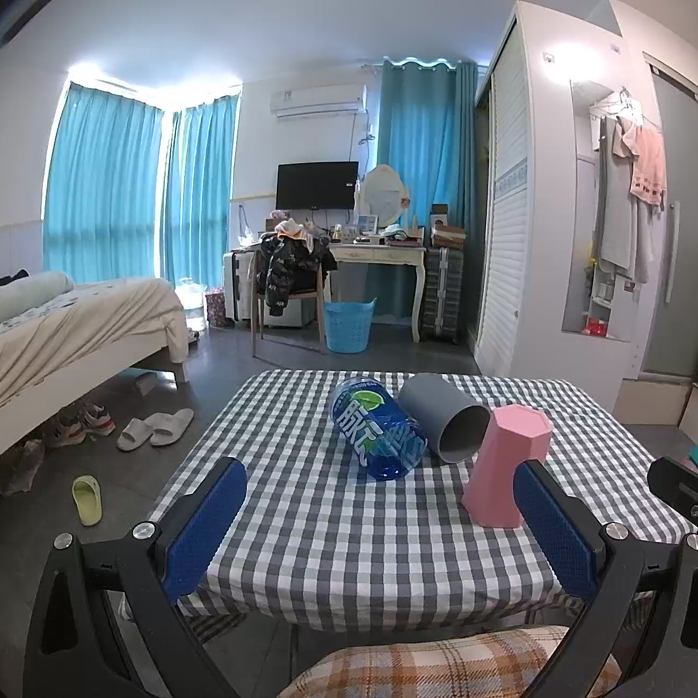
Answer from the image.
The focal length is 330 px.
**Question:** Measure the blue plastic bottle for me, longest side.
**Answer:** 0.118 m

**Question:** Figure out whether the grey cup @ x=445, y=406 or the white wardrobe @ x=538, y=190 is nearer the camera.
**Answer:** The grey cup

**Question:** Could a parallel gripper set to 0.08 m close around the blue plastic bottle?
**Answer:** Yes

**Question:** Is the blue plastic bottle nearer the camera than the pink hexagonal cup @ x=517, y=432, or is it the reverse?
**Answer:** The pink hexagonal cup

